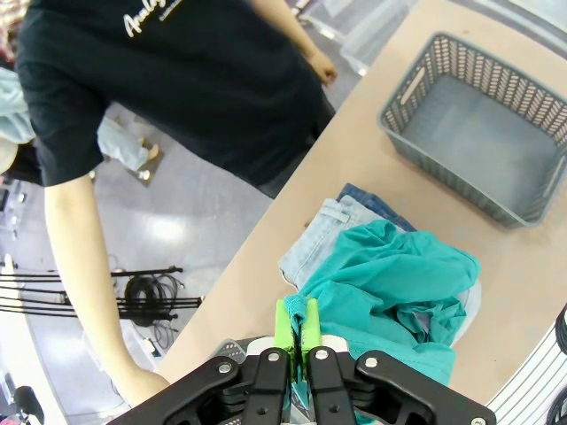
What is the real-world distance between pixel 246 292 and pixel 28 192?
4.112 m

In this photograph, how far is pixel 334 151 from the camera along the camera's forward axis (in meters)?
0.634

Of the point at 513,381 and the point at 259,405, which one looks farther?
the point at 513,381

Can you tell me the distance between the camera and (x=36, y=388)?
3.754 ft

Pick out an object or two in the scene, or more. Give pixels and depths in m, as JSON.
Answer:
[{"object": "teal cloth", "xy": [390, 283], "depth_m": 0.269}]

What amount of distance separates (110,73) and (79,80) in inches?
1.91

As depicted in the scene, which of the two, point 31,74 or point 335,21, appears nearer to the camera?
point 31,74

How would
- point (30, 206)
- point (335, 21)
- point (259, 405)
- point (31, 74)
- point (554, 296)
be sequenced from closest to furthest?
point (259, 405) → point (31, 74) → point (554, 296) → point (335, 21) → point (30, 206)

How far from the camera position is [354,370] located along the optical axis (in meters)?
0.092

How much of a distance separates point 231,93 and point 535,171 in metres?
0.570

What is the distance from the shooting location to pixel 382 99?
60.5 centimetres

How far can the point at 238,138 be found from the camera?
638 millimetres

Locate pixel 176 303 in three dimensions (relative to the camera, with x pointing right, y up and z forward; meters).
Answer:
(-0.541, -0.458, 1.552)

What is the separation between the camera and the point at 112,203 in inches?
90.86

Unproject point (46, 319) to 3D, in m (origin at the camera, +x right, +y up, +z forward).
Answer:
(-2.524, -1.128, 2.667)

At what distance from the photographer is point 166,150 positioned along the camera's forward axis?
2100 mm

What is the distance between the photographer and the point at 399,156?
57.5 cm

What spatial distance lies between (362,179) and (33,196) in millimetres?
4112
